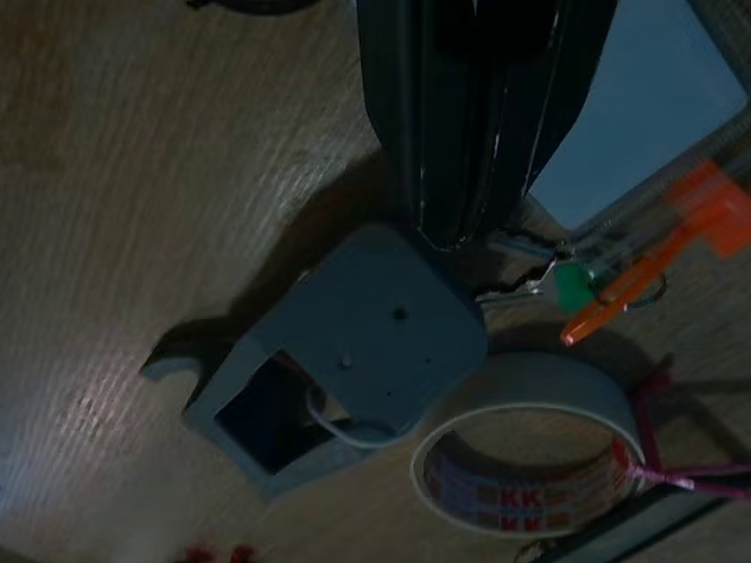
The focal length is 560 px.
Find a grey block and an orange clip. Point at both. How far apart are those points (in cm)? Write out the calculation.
Grey block: at (355, 340), depth ≈ 17.2 cm
Orange clip: at (688, 229), depth ≈ 15.9 cm
Difference across the image ≈ 10.2 cm
Depth difference = 17.2 − 15.9 = 1.3 cm
Total distance = √(difference across the image² + depth difference²) = √(10.2² + 1.3²) = 10.3 cm
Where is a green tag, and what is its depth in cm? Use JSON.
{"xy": [573, 287], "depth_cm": 17.9}
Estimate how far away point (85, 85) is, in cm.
16.1
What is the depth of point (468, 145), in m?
0.072
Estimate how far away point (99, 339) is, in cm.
23.3
